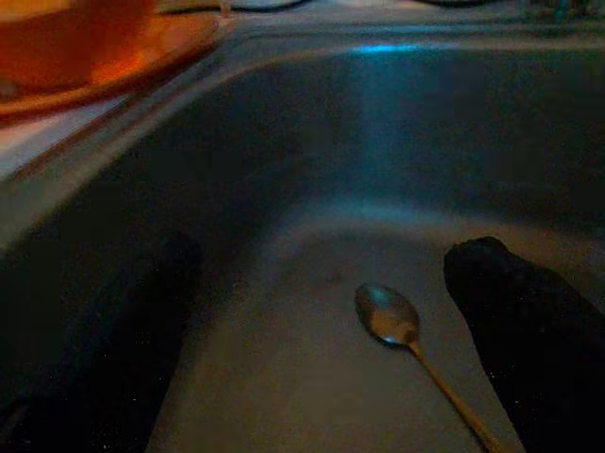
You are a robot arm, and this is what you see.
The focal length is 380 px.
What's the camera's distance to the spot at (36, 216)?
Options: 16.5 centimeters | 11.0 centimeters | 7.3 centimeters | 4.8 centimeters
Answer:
16.5 centimeters
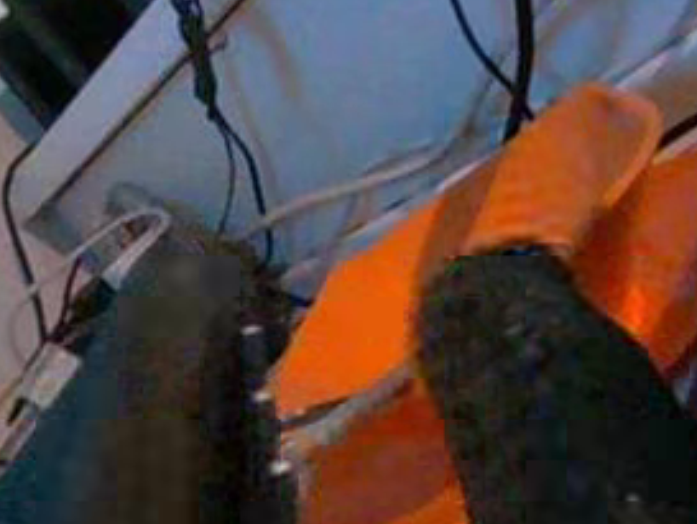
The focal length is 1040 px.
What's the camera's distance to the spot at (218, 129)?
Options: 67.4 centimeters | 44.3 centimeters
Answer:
67.4 centimeters
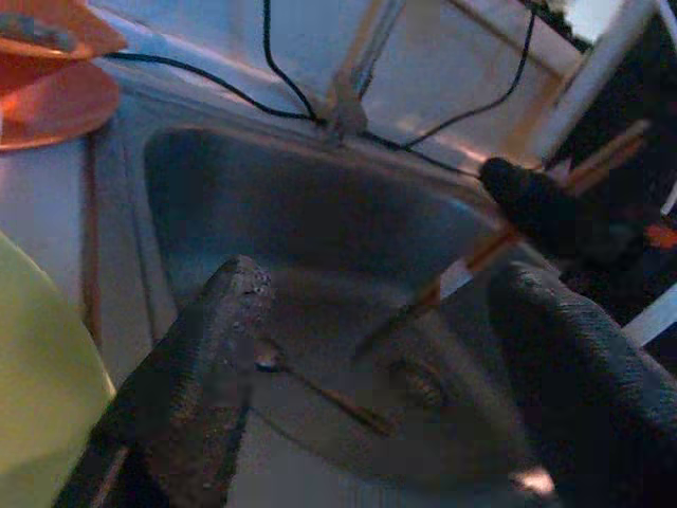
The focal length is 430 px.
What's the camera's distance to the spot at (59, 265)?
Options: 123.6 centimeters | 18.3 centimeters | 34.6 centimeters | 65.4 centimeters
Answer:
18.3 centimeters
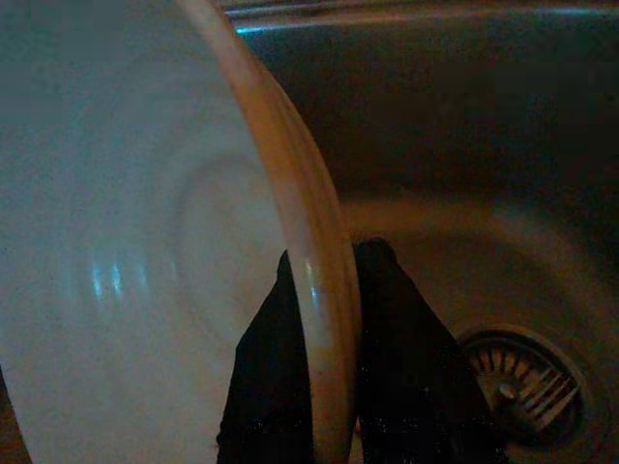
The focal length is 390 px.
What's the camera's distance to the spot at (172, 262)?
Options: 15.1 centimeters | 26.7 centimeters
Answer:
15.1 centimeters
